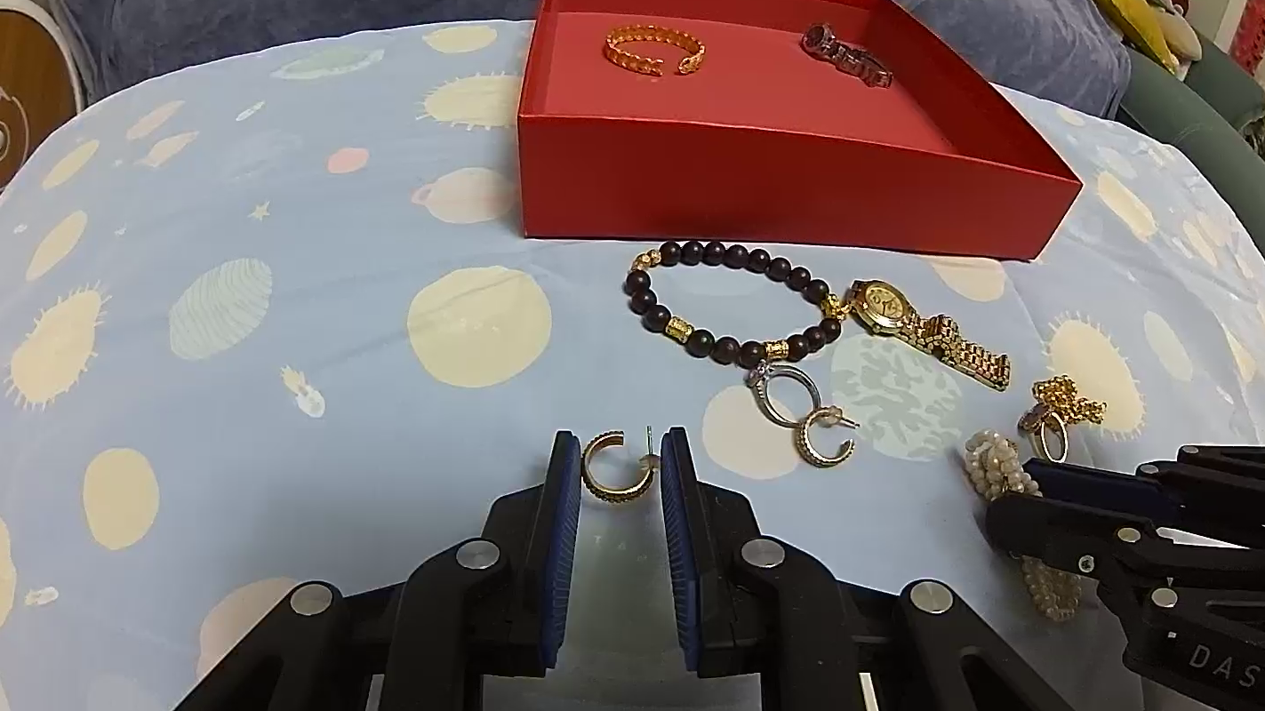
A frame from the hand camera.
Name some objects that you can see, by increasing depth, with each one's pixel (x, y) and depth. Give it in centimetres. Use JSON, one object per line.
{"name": "silver ring", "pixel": [1041, 420], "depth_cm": 15.7}
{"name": "gold chain jewelry", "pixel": [1058, 405], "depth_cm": 16.4}
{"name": "gold wristwatch", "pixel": [880, 307], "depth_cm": 18.2}
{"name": "gold chain jewelry", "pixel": [613, 52], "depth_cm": 28.9}
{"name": "dark silver bracelet", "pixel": [819, 40], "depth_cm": 32.6}

